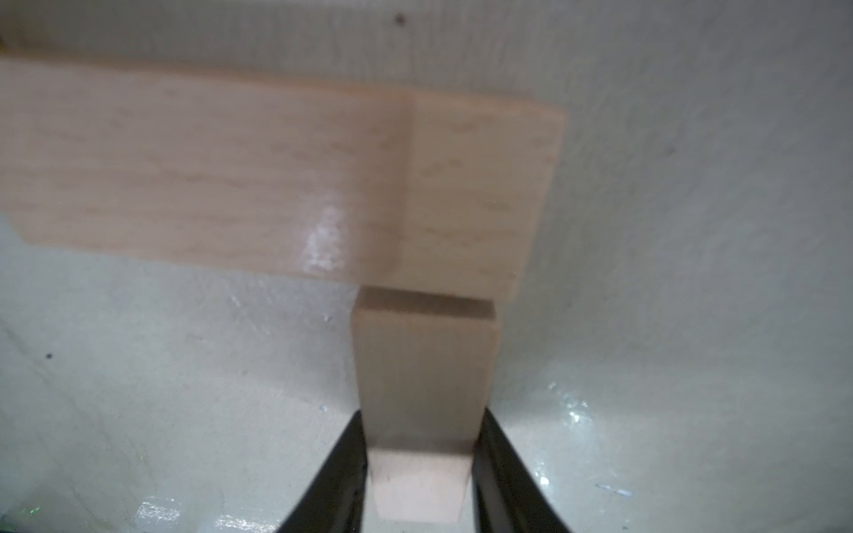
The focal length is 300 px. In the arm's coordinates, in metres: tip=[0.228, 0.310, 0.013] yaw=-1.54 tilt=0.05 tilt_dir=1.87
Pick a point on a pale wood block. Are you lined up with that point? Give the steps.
Pale wood block: pixel (422, 454)
Spot straight below the gripper: (423, 435)
Offset right in the picture ~ -0.001 m
Offset up in the picture ~ 0.008 m (measured parallel to the ground, though from here the point appears below the landing spot)
Picture right, in the arm's axes = (cos(yaw), sin(yaw)) = (cos(-1.54), sin(-1.54)) = (0.031, -1.000)
Picture up, in the arm's axes = (-sin(yaw), cos(yaw)) = (1.000, 0.031)
Move = offset right * picture right + offset up * picture up = -0.001 * (0.031, -1.000) + 0.008 * (1.000, 0.031) = (0.008, 0.001) m
New position = tip + move = (0.228, 0.310) + (0.008, 0.001) = (0.236, 0.311) m
Distance to move = sqrt(0.008**2 + 0.001**2) = 0.008 m
Lined up (within 0.02 m)? 0.008 < 0.02, so yes
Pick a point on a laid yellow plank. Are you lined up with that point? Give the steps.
Laid yellow plank: pixel (356, 184)
Spot straight below the gripper: (423, 435)
Offset right in the picture ~ -0.010 m
Offset up in the picture ~ 0.078 m
Picture right, in the arm's axes = (cos(yaw), sin(yaw)) = (cos(-1.54), sin(-1.54)) = (0.031, -1.000)
Picture up, in the arm's axes = (-sin(yaw), cos(yaw)) = (1.000, 0.031)
Move = offset right * picture right + offset up * picture up = -0.010 * (0.031, -1.000) + 0.078 * (1.000, 0.031) = (0.078, 0.012) m
New position = tip + move = (0.228, 0.310) + (0.078, 0.012) = (0.306, 0.322) m
Distance to move = sqrt(0.078**2 + 0.012**2) = 0.079 m
Lined up (within 0.02 m)? 0.079 >= 0.02, so no
